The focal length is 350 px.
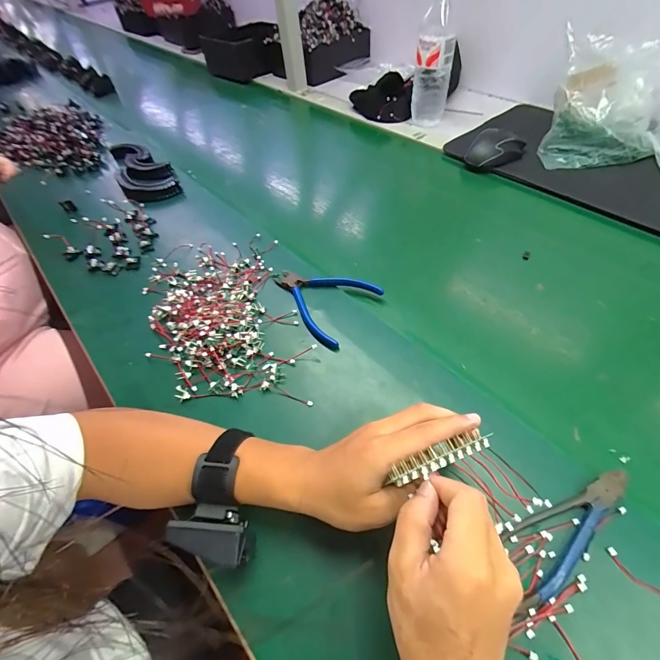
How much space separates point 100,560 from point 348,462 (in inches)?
14.27

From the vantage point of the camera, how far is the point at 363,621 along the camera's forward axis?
270 mm

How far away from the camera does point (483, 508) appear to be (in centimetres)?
20.5

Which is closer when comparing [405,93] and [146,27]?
[405,93]

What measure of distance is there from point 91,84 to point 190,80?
30.2 cm

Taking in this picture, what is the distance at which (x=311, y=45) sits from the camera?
3.062 feet

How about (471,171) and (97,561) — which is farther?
(471,171)

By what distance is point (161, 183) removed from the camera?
63.6cm

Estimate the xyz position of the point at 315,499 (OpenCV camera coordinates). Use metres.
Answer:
(-0.010, 0.129, 0.266)

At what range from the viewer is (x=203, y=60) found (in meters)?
1.199

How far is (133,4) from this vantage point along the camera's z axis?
4.349ft

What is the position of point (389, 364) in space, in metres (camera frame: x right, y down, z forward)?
(0.068, 0.040, 0.397)

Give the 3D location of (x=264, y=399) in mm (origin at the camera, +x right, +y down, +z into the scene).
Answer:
(-72, 77, 389)

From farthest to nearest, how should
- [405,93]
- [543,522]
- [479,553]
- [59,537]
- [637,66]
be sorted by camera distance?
[405,93] > [637,66] > [59,537] > [543,522] > [479,553]

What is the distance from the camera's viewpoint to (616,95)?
0.596 meters

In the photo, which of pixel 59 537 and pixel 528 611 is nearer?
pixel 528 611

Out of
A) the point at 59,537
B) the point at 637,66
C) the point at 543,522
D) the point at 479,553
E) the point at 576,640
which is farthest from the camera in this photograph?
the point at 637,66

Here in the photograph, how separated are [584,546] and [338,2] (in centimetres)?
135.6

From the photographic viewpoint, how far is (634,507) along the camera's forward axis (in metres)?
0.290

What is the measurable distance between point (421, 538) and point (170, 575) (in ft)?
1.197

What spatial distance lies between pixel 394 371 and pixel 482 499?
190 millimetres

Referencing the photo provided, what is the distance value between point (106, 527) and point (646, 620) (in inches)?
20.19

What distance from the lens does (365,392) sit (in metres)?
0.375
